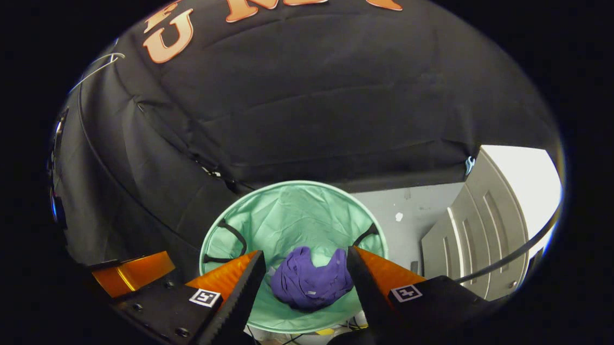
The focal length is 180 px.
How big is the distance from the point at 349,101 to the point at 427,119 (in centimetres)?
39.3

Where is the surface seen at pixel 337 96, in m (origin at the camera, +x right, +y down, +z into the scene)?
(0.122, -0.337, 0.614)

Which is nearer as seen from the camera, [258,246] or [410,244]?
[258,246]

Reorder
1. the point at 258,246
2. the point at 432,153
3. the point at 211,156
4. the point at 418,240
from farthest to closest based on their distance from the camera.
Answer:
the point at 211,156
the point at 432,153
the point at 418,240
the point at 258,246

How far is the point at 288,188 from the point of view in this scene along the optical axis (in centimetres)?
44.1

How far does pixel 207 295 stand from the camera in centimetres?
5.8

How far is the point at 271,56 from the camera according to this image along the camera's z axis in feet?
1.573

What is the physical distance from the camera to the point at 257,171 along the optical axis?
1.000 m

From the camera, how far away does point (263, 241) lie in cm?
46.0

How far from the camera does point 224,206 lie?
3.219 ft

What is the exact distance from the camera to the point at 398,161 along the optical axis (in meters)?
0.859

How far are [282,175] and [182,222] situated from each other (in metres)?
0.671

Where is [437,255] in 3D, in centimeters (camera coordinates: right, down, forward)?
(46.9, 32.5, 41.6)

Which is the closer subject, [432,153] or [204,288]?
[204,288]

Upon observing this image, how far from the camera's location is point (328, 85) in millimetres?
580

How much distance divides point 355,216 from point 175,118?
95.7cm

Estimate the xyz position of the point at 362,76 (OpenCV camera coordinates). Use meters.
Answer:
(0.208, -0.410, 0.532)

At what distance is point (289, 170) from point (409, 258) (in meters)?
0.840

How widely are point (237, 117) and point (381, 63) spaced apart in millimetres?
652

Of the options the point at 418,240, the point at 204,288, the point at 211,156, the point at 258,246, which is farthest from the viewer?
the point at 211,156

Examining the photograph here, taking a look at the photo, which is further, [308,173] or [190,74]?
[308,173]

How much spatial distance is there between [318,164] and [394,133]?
1.425ft

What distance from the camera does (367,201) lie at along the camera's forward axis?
1016 millimetres
